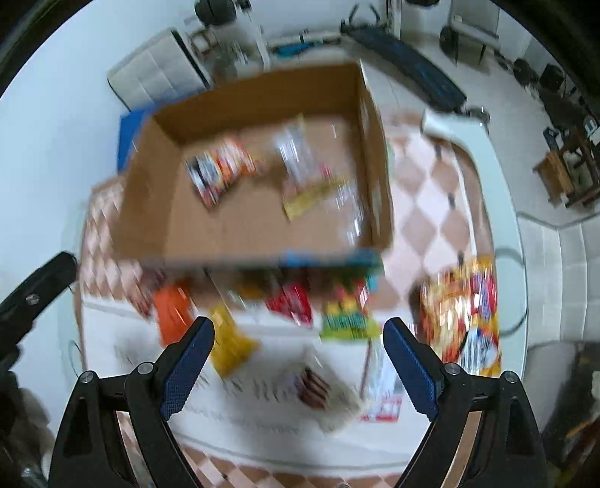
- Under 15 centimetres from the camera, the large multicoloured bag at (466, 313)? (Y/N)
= N
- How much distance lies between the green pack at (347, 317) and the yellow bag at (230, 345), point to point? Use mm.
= 158
